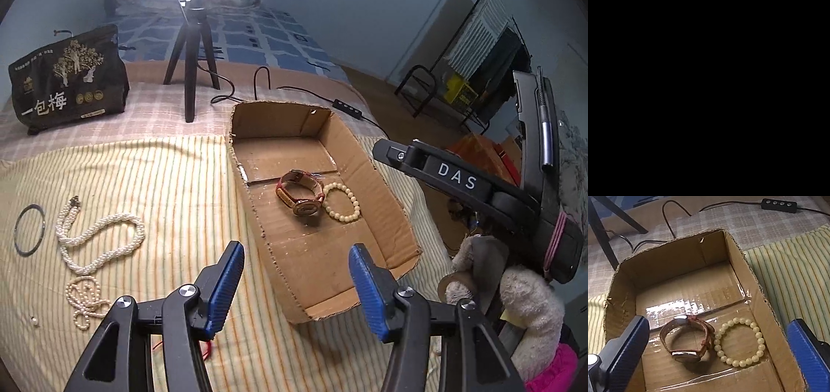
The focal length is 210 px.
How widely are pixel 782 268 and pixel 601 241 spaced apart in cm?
31.0

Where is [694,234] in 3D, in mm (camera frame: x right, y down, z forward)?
(-20, -79, 269)

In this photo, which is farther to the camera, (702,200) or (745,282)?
(702,200)

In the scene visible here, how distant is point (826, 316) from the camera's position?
0.227 m

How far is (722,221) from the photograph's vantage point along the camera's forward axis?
14.50 inches

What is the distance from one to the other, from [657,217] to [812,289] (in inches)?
13.69

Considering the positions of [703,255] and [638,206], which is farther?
[638,206]

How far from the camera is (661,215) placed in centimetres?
42.7

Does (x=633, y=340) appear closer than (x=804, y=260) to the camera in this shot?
Yes

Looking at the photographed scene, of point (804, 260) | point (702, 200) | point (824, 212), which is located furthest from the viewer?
point (702, 200)

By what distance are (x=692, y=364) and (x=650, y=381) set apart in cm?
5.9

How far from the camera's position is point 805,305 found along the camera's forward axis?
24.2 cm

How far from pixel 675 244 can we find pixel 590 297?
7.95 inches

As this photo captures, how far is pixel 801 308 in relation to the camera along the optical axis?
0.793ft

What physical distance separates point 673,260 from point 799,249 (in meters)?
0.188

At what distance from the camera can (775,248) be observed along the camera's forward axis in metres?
0.302

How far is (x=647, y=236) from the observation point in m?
0.398

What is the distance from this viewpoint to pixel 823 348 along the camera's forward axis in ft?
0.273

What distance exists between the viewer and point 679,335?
0.262m

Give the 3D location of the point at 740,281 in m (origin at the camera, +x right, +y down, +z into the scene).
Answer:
(0.042, -0.016, 0.275)

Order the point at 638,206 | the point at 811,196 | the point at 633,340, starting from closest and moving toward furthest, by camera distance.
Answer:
the point at 633,340 < the point at 811,196 < the point at 638,206

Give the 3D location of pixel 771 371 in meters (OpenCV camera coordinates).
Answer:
(0.067, 0.087, 0.210)

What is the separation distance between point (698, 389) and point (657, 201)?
1.426ft
